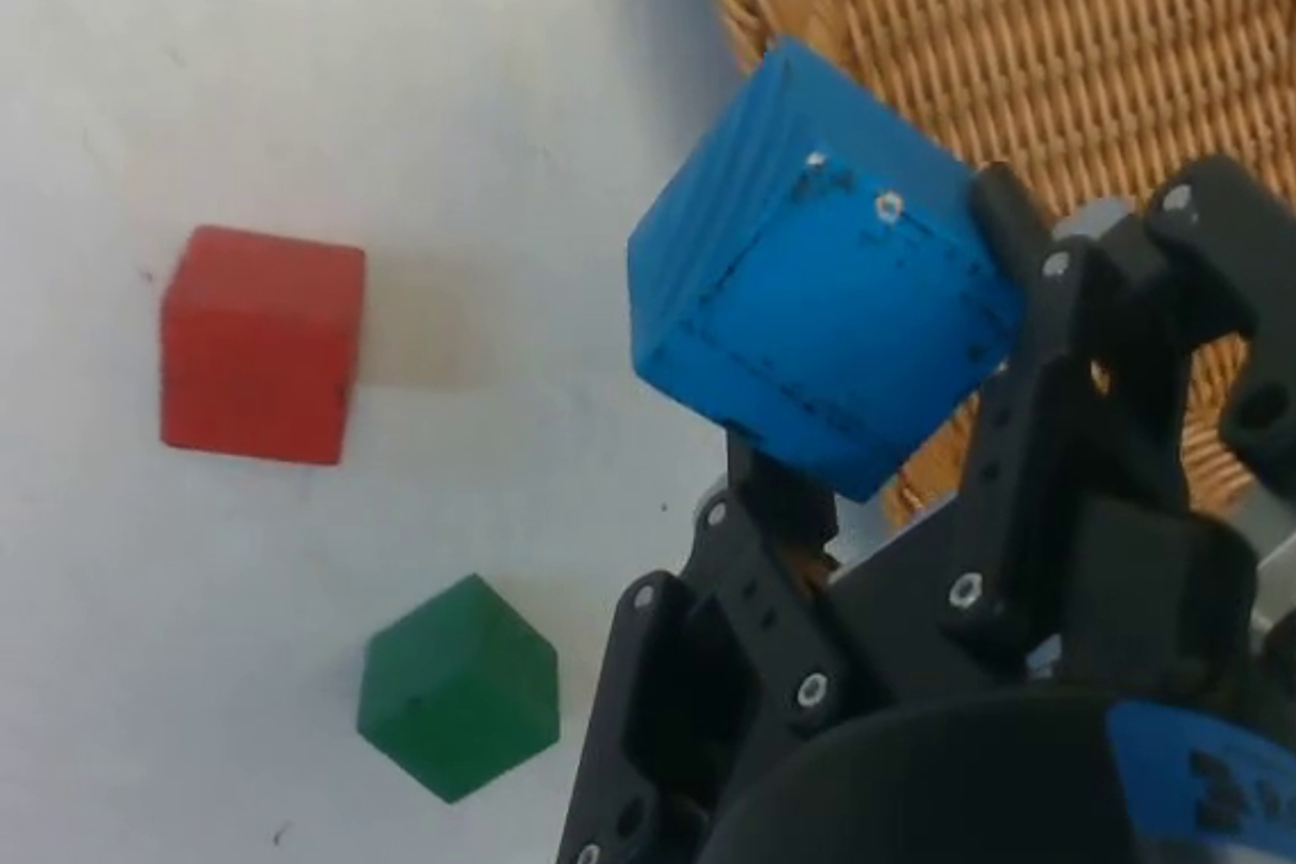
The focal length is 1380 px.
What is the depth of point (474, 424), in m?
0.461
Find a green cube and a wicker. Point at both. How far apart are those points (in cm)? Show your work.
Green cube: pixel (458, 699), depth: about 46.4 cm
Wicker: pixel (1094, 67), depth: about 40.2 cm
Difference in the image plane: about 27.4 cm
Depth difference = 46.4 - 40.2 = 6.2 cm
Distance = sqrt(difference in the image plane^2 + depth difference^2) = sqrt(27.4^2 + 6.2^2) = 28.1 cm
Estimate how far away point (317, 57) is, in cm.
38.8
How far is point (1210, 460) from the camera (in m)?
0.471
